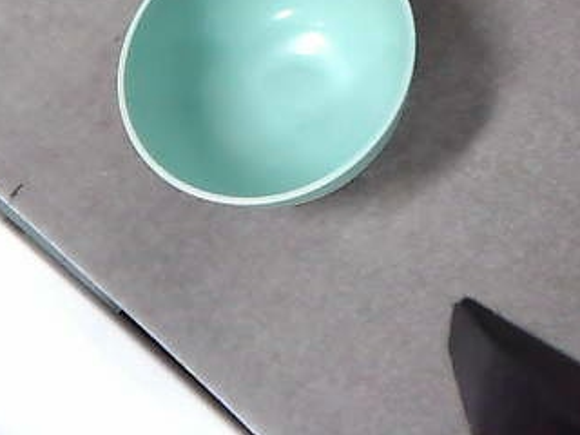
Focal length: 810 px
Input: How far is it from the surface at (341, 120) over to the surface at (319, 162) in m?
Output: 0.021 m
Input: what is distance of the surface at (459, 86) to the camera
Use m.
Output: 0.348 m
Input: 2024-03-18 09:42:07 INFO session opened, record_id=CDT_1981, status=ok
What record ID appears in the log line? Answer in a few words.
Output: CDT_1981
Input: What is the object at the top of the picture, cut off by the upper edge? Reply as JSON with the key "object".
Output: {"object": "bowl"}
Input: depth check: the surface at (104, 211) vs the surface at (493, 296), which is farther
Output: the surface at (104, 211)
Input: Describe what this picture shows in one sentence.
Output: A shiny mint-green bowl sits empty on a grey surface, with a dark gripper finger at the lower right and a white area at the lower left.
Input: Checking: how far is the bowl at (265, 60) from my camera right now in m?
Output: 0.366 m
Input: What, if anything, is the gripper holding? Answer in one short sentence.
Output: The gripper isn't holding anything that can be seen.
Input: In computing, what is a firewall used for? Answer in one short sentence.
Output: A firewall monitors network traffic and blocks connections that aren't allowed.
